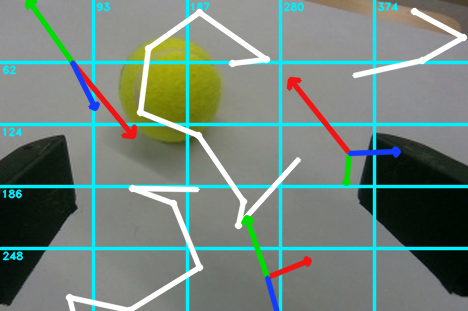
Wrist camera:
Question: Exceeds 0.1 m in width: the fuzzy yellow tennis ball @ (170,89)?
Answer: No.

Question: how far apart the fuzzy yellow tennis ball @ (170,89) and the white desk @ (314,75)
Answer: Estimated: 0.151 m.

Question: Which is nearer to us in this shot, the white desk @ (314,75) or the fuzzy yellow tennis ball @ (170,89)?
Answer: The fuzzy yellow tennis ball is the nearer one.

